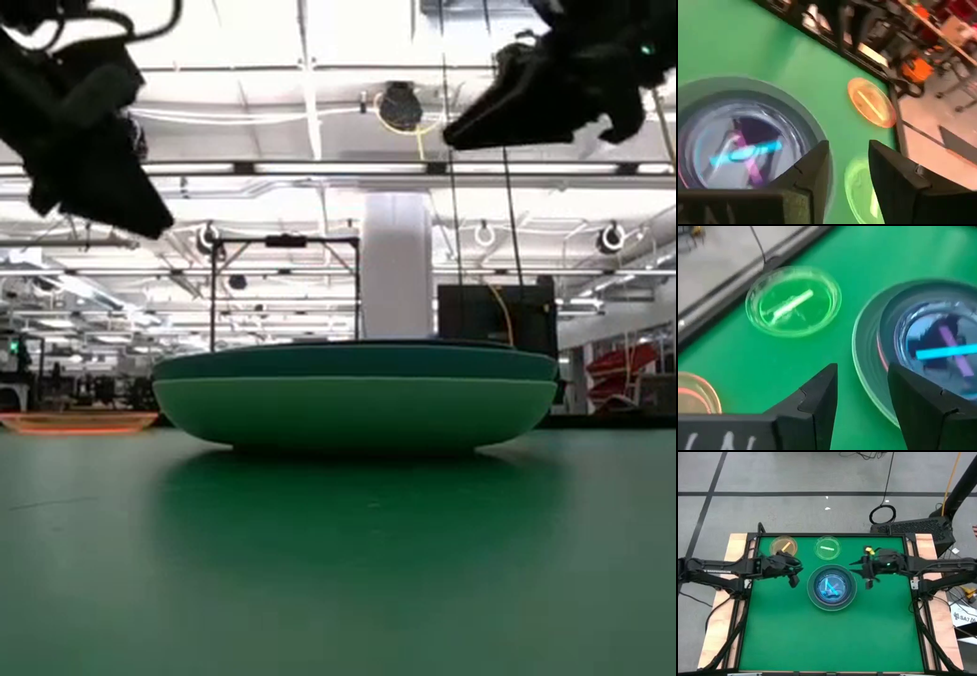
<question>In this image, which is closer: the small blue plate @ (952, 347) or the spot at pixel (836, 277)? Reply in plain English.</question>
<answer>The small blue plate @ (952, 347), it seems.</answer>
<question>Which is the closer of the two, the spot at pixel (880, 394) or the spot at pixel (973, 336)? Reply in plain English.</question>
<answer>The spot at pixel (880, 394) is closer to the camera.</answer>
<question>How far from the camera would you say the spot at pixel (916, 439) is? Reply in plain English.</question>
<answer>I'd say 0.072 metres.</answer>
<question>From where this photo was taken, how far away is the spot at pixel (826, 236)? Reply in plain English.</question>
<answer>That's 0.464 metres.</answer>
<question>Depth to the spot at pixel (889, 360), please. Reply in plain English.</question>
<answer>That's 0.231 metres.</answer>
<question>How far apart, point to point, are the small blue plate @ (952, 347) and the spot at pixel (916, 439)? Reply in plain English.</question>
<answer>roughly 0.226 metres</answer>
